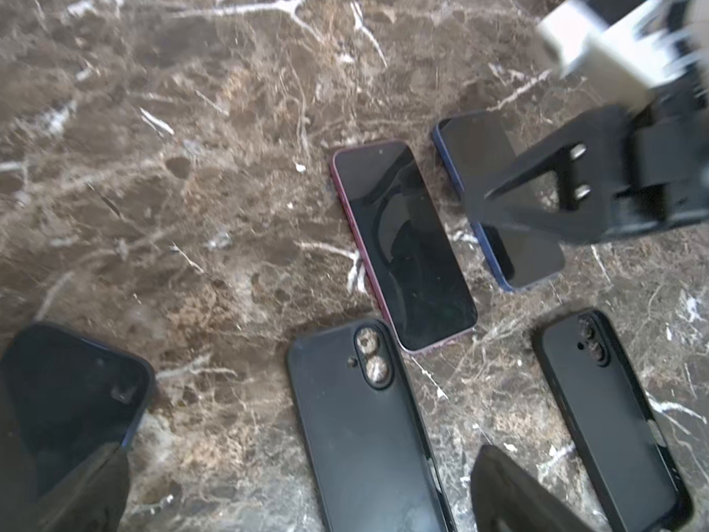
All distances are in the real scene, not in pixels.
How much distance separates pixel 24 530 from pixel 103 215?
180 mm

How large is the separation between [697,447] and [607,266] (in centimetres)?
14.6

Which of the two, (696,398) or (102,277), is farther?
(696,398)

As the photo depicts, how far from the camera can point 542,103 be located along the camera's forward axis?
0.393m

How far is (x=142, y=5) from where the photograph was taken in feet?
0.794

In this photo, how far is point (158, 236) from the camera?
7.90 inches

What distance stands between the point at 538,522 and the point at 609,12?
10.11 inches

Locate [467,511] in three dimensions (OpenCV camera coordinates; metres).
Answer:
(0.068, 0.144, 0.232)

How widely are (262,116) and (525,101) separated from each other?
10.77 inches

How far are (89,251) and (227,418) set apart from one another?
122 mm

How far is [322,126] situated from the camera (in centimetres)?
27.6

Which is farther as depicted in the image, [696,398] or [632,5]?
[696,398]

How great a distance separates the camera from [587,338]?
0.315m

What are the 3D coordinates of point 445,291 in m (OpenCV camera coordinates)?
(0.063, 0.018, 0.266)

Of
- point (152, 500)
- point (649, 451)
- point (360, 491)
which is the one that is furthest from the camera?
point (649, 451)

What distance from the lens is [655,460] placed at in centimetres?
30.2

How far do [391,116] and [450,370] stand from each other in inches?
7.77

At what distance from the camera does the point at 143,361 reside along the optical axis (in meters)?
0.169

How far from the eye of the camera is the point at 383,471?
0.714ft

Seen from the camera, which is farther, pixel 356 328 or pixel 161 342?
pixel 356 328

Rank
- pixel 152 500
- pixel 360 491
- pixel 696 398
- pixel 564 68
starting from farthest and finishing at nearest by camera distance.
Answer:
pixel 696 398, pixel 564 68, pixel 360 491, pixel 152 500

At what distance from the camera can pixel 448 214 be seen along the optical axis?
11.83 inches

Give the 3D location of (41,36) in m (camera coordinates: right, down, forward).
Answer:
(-0.212, -0.146, 0.205)
